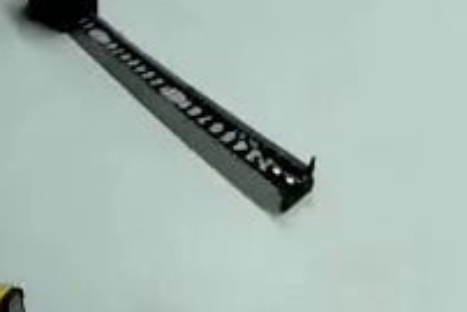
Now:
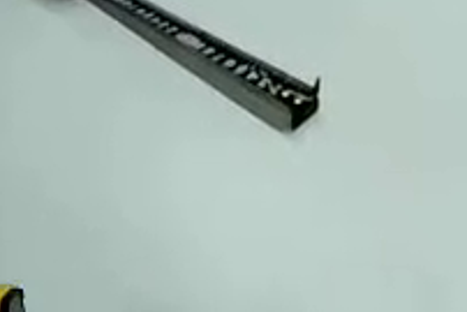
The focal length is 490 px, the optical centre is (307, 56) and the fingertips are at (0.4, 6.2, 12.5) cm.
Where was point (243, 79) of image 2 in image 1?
[230, 149]
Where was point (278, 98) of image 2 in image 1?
[268, 175]
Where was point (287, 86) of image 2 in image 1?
[279, 162]
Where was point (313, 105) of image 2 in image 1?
[306, 186]
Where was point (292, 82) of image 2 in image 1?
[285, 157]
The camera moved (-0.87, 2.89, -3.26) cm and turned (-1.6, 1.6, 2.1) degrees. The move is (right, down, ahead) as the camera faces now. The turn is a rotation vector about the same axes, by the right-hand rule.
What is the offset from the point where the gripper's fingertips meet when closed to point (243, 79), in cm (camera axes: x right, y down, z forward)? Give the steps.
In image 1: (230, 149)
Lens distortion: small
Corrected for the turn = (230, 149) rotated by (1.6, -1.6, -2.1) degrees = (220, 138)
Parallax in y = 138 - 79 = 59 px
Pixels from centre = 138 - 56 = 82 px
Depth = (focal length * move down - pixels from centre * move ahead) / parallax = (490 * 2.89 - 82 * (-3.26)) / 59 = (1416.1 - (-267.32)) / 59 = 1683.42 / 59 = 28.5 cm
Right of the camera = (x - centre x) * depth / focal length = (243 - 307) * 28.5 / 490 = -3.7 cm
Down from the camera = (y - centre y) * depth / focal length = (79 - 56) * 28.5 / 490 = 1.3 cm
Offset = (right, down, depth) - fingertips = (-3.7, 1.3, 28.5) - (0.4, 6.2, 12.5) = (-4.1, -4.9, 16.0) cm
Between the fingers? no
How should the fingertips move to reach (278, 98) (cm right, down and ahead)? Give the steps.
In image 1: (268, 175)
Lens distortion: small
Corrected for the turn = (268, 175) rotated by (1.6, -1.6, -2.1) degrees = (259, 162)
Parallax in y = 162 - 98 = 64 px
Pixels from centre = 162 - 56 = 106 px
Depth = (focal length * move down - pixels from centre * move ahead) / parallax = (490 * 2.89 - 106 * (-3.26)) / 64 = (1416.1 - (-345.56)) / 64 = 1761.66 / 64 = 27.5 cm
Right of the camera = (x - centre x) * depth / focal length = (278 - 307) * 27.5 / 490 = -1.6 cm
Down from the camera = (y - centre y) * depth / focal length = (98 - 56) * 27.5 / 490 = 2.4 cm
Offset = (right, down, depth) - fingertips = (-1.6, 2.4, 27.5) - (0.4, 6.2, 12.5) = (-2.0, -3.8, 15.0) cm
Between the fingers? no
